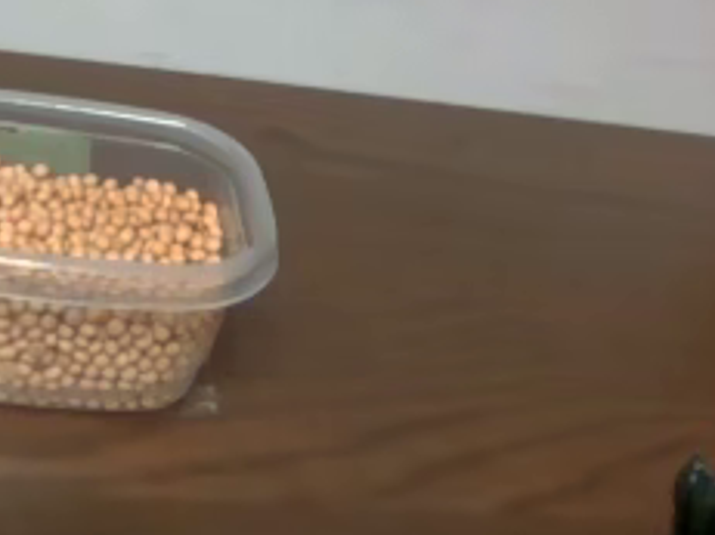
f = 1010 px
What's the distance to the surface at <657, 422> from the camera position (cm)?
Estimated at 44.9 centimeters.
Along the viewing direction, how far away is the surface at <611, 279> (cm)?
54.4 centimeters from the camera.
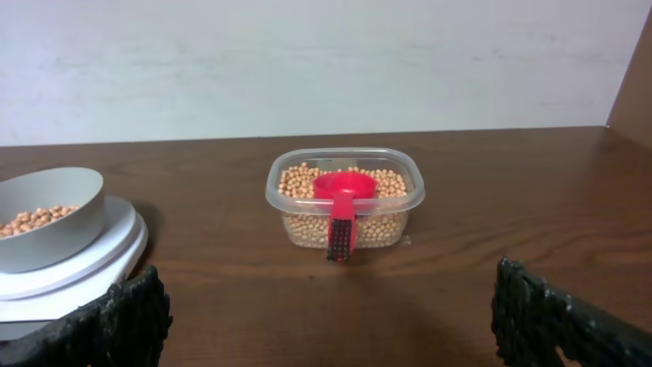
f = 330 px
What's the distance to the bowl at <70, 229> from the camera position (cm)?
Estimated at 28.3 centimeters.
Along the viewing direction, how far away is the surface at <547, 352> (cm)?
6.7 centimeters from the camera.
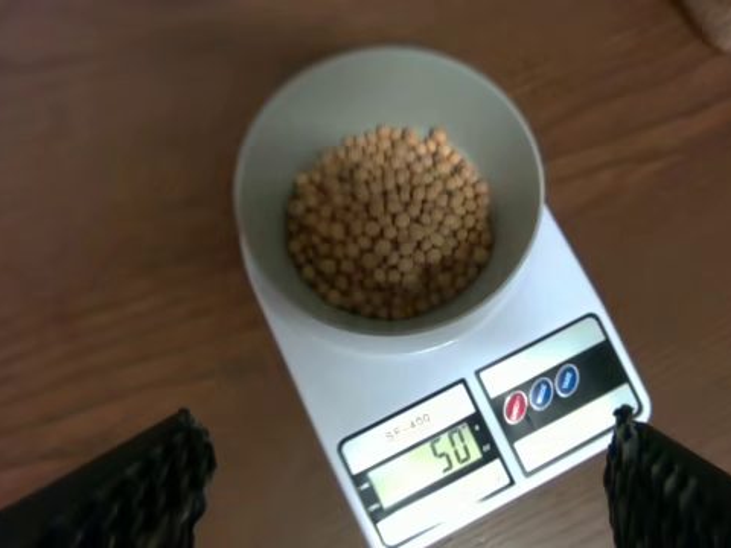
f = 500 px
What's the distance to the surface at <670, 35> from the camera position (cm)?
Estimated at 29.0 centimeters.
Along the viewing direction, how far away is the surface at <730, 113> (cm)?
27.6 centimeters from the camera.
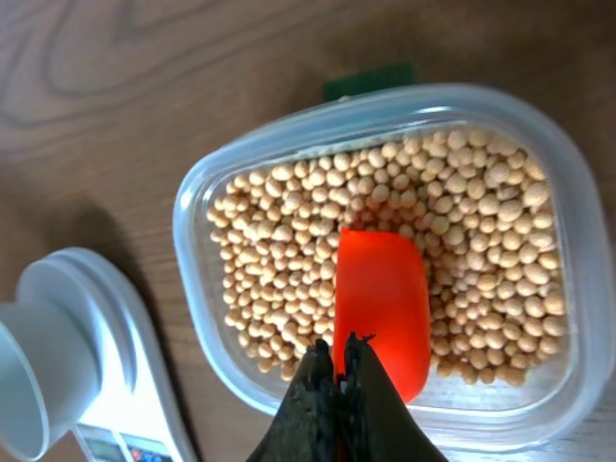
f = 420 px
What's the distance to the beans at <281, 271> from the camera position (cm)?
Estimated at 18.5 centimeters.
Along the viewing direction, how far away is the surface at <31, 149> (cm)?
37.7 centimeters from the camera.
